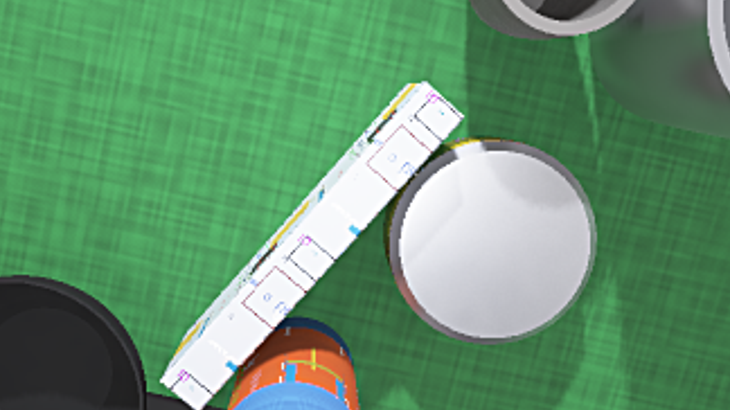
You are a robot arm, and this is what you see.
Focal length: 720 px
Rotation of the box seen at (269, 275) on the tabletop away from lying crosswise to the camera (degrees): 48
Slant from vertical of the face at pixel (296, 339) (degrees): 0
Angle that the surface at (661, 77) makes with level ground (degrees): 88
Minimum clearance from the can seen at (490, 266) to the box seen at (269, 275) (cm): 0.6
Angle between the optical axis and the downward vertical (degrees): 10
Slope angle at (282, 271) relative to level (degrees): 1
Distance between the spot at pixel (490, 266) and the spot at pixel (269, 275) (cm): 9.0
